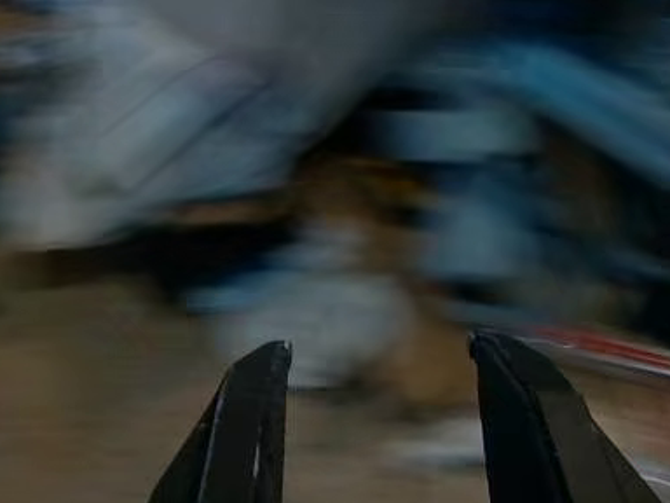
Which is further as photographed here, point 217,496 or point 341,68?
point 341,68

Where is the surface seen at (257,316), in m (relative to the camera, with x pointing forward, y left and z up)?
(0.289, 0.032, -0.026)

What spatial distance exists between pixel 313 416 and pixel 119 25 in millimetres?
201

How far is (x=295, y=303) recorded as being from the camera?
290mm

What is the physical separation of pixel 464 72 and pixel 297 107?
7.8cm

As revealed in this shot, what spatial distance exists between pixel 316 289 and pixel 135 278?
0.09 meters

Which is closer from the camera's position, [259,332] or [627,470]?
[627,470]

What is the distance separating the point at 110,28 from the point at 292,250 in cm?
14.0

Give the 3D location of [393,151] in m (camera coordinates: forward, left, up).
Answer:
(0.330, -0.027, 0.046)

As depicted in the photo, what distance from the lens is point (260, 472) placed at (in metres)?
0.08

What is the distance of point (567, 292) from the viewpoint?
0.28m

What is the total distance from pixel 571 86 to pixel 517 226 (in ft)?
0.21

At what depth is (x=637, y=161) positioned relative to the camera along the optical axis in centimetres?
29.0

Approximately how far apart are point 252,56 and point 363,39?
6.0 centimetres

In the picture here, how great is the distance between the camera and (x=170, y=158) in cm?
30.8

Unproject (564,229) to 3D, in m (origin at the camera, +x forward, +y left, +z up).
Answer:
(0.294, -0.094, 0.009)

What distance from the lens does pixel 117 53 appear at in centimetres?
32.3

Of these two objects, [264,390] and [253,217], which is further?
[253,217]

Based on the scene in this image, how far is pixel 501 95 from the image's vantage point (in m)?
0.32

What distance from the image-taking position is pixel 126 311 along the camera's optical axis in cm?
30.2

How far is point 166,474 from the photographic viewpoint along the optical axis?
8.0 cm
